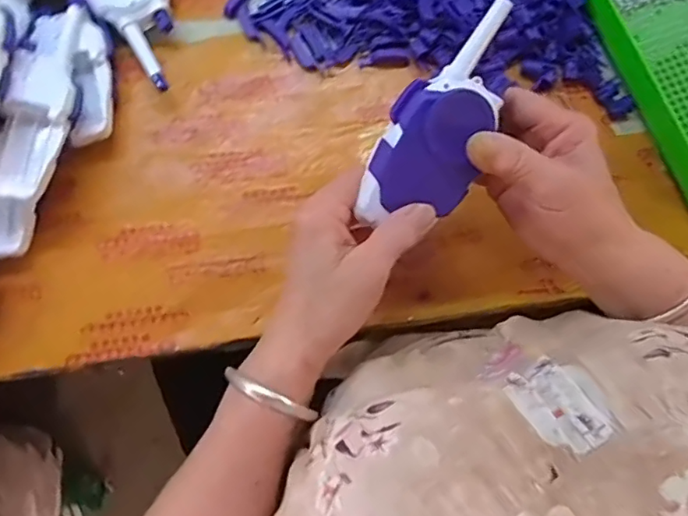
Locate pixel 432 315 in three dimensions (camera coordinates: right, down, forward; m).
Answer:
(0.066, 0.042, 0.431)

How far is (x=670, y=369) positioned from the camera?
0.278 m

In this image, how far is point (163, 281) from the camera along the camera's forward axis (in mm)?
418

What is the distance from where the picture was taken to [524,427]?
0.854 feet

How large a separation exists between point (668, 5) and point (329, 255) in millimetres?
381

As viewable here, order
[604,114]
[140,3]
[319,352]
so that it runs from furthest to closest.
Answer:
[604,114] → [140,3] → [319,352]

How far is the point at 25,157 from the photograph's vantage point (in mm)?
374

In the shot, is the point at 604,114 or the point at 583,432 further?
the point at 604,114

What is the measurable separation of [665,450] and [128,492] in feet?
3.419

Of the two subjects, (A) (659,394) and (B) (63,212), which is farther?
(B) (63,212)

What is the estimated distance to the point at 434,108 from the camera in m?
0.322

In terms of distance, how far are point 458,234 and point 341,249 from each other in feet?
0.475

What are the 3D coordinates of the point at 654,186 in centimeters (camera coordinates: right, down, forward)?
(25.1, -6.1, 46.0)

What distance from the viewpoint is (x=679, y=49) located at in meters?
0.459

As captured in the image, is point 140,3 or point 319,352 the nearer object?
point 319,352

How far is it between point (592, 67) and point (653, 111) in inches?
2.34

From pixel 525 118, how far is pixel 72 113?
0.320m

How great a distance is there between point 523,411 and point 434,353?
0.099 metres

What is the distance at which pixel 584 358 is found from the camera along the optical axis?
0.998 feet

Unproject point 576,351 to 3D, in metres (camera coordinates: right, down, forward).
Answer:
(0.125, 0.049, 0.313)

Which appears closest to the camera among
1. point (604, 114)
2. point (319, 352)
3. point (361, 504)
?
point (361, 504)

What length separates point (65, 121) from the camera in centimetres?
37.8

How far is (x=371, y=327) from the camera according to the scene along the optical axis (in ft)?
1.395
